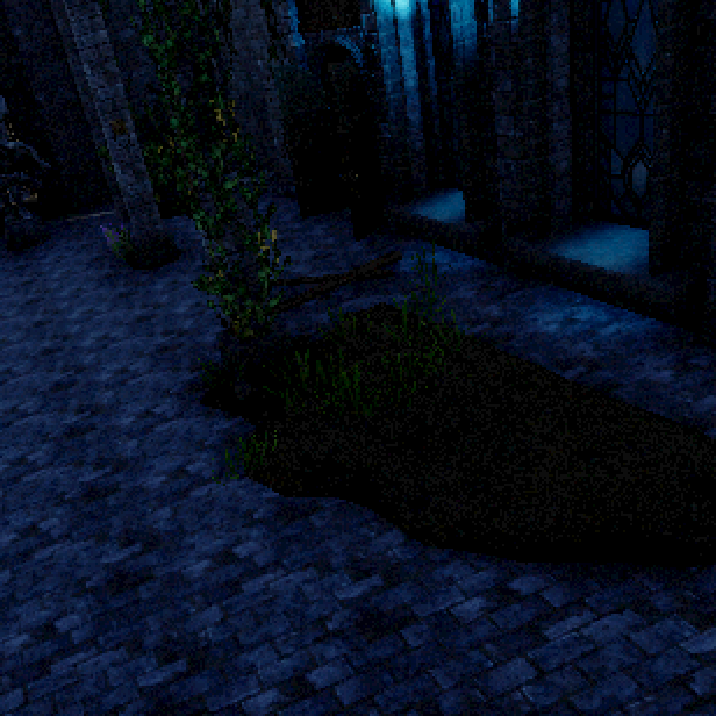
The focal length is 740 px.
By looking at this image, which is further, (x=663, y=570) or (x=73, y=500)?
(x=73, y=500)

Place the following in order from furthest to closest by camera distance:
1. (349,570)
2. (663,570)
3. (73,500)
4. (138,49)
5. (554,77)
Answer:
(138,49)
(554,77)
(73,500)
(349,570)
(663,570)

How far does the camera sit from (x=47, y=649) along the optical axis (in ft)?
16.4

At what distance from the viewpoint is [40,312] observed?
1241 cm

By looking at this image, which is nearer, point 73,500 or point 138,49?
point 73,500

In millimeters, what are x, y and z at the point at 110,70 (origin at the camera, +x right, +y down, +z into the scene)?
(-4135, -4650, 12273)

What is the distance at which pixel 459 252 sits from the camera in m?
11.2

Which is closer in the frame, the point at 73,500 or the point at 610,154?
the point at 73,500

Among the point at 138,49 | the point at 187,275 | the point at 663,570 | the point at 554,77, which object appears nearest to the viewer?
the point at 663,570

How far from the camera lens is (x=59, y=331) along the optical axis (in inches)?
447

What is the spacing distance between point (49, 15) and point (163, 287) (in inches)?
394

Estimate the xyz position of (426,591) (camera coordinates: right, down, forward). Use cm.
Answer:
(44, 163, 512)

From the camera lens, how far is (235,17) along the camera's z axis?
1594 cm

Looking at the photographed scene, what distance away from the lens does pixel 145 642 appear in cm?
497

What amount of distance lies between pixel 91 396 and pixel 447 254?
17.8ft

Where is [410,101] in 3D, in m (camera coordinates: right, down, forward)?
(0.60, -3.49, 11.07)

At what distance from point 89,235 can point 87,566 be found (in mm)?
12649

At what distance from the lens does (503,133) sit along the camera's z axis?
30.8ft

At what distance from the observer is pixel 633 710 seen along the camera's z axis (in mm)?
4125

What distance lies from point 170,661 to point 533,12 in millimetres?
7066

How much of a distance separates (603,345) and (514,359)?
35.8 inches

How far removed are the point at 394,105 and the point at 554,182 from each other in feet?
10.5

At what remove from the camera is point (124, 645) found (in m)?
4.97
